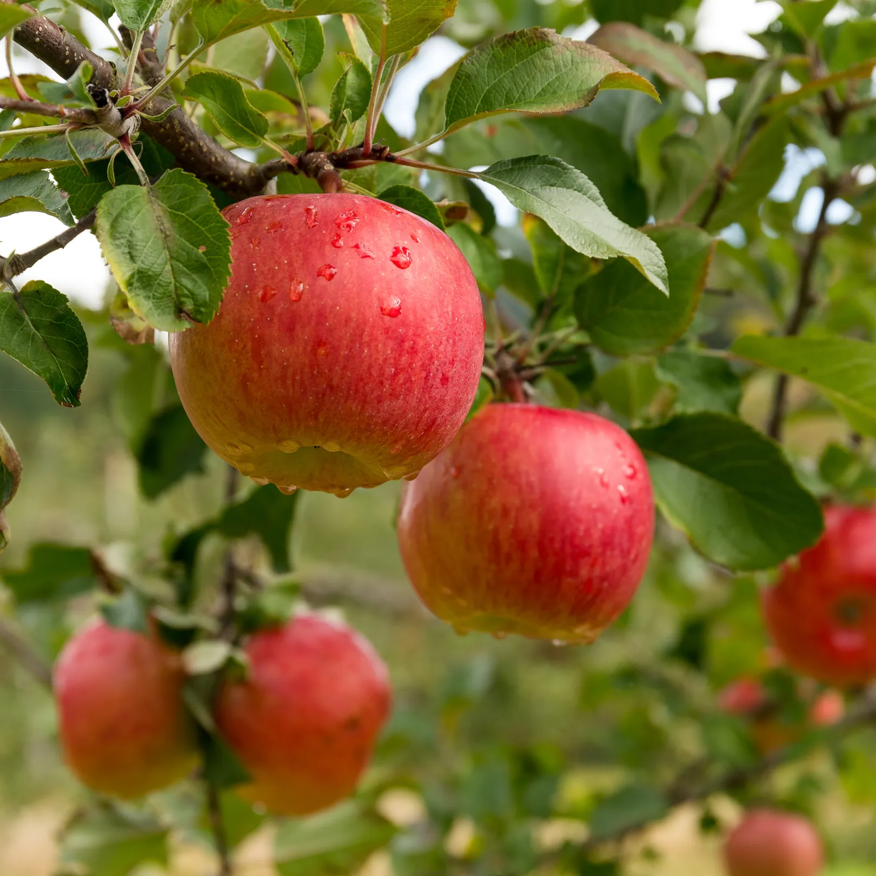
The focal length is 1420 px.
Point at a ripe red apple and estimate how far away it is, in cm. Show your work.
Location: (333, 344)
Edge pixels: (236, 465), (433, 226)
Span in the image = √((433 - 236)² + (465 - 226)²) = 310 px
True span ≈ 8.1 cm
Depth = focal length · true span / span in the image = 1420 · 8.1 / 310 = 37.1 cm
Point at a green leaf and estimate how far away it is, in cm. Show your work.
Location: (532, 76)
Edge pixels: (449, 87), (644, 78)
Span in the image = √((644 - 449)² + (87 - 78)²) = 195 px
True span ≈ 5.2 cm
Depth = focal length · true span / span in the image = 1420 · 5.2 / 195 = 37.9 cm
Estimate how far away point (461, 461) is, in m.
0.443
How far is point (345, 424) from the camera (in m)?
0.368
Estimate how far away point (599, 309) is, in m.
0.485
